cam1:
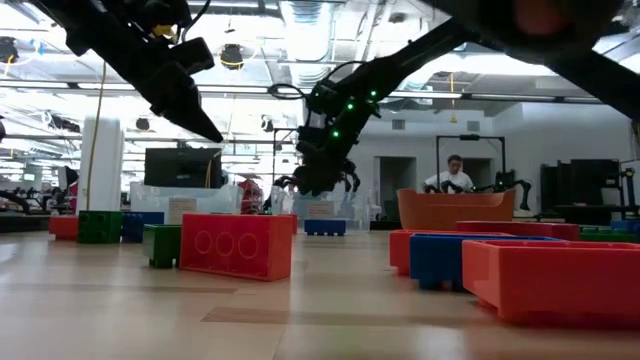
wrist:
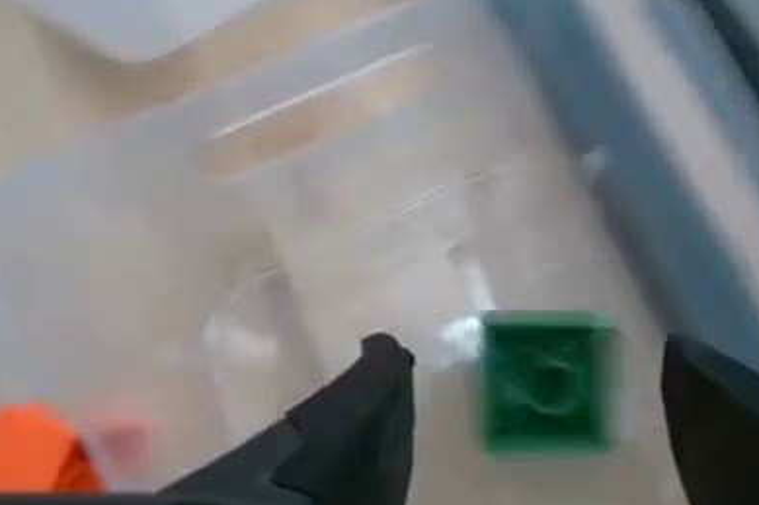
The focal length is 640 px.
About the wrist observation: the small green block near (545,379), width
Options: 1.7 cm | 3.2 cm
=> 3.2 cm
